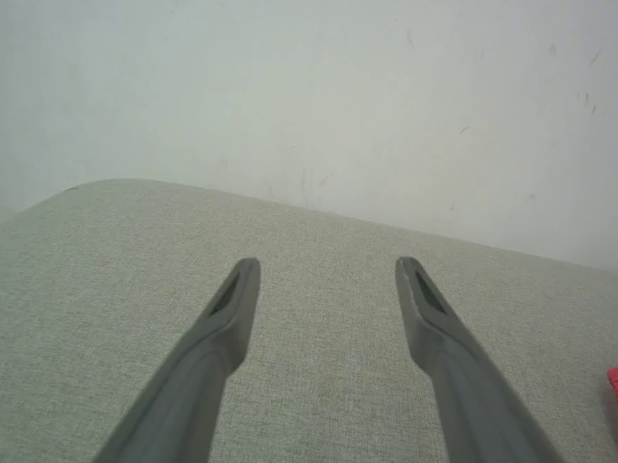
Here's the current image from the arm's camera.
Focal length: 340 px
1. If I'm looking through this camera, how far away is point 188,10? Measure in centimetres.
49.8 centimetres
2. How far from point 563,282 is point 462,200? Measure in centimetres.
23.0 centimetres
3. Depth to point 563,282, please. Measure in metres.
0.380 metres
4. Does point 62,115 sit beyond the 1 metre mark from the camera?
Nope
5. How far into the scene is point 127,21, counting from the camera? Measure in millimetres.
518 millimetres
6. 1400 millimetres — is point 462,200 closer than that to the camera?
Yep
